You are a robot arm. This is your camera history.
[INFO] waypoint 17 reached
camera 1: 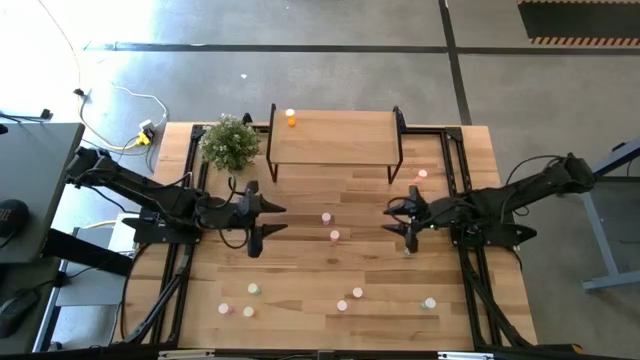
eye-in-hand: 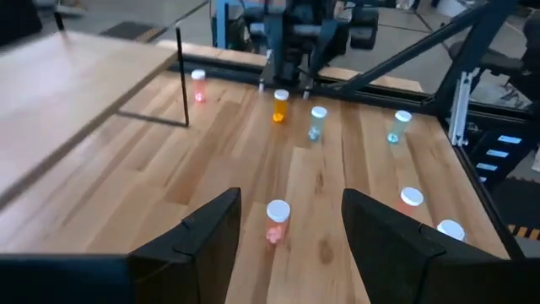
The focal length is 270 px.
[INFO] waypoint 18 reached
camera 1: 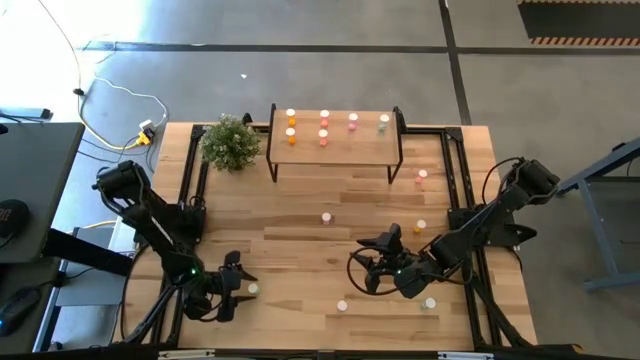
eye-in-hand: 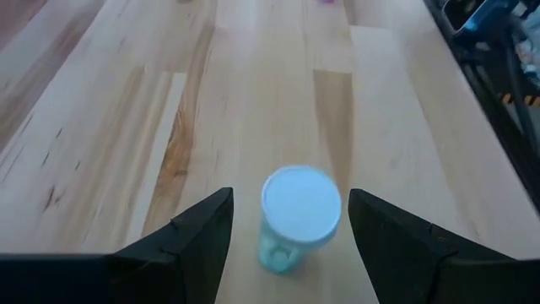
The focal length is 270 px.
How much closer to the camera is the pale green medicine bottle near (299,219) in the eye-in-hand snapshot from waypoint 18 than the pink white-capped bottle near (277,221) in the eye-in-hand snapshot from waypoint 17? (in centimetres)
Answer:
22.9 centimetres
